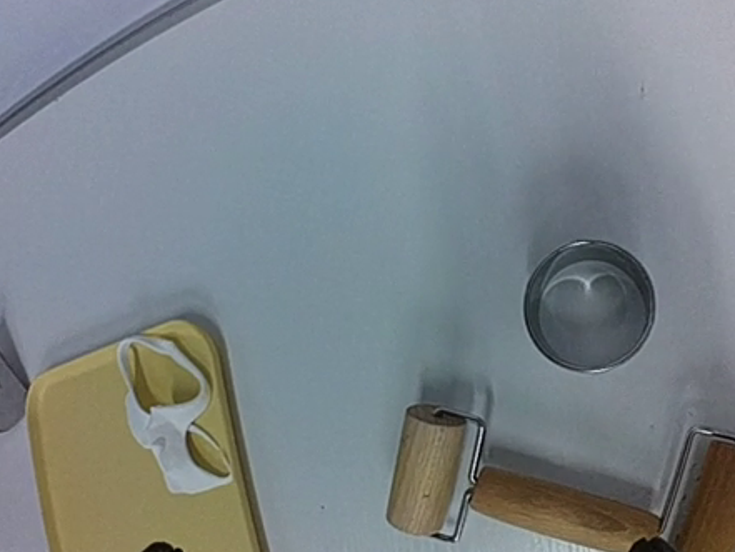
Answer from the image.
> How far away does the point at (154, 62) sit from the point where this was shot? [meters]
I'd say 0.444 meters.
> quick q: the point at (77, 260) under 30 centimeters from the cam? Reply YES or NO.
NO.
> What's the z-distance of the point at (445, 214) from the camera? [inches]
Roughly 12.3 inches from the viewpoint.
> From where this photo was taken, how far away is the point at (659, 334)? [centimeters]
Depth: 25.4 centimeters.
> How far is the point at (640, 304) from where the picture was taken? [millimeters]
The point at (640, 304) sits about 236 millimeters away.
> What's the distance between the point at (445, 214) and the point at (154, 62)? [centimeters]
About 29.9 centimeters, straight-line.
